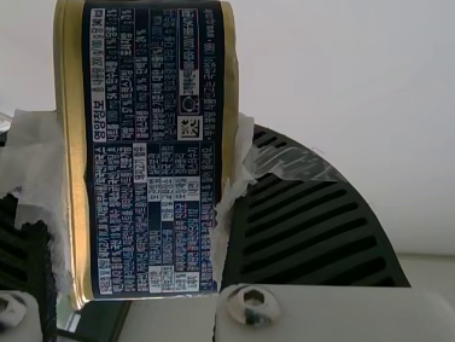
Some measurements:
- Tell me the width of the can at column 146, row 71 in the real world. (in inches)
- 1.6 in
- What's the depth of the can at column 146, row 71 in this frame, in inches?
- 4.4 in
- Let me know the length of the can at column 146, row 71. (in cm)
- 7.5 cm
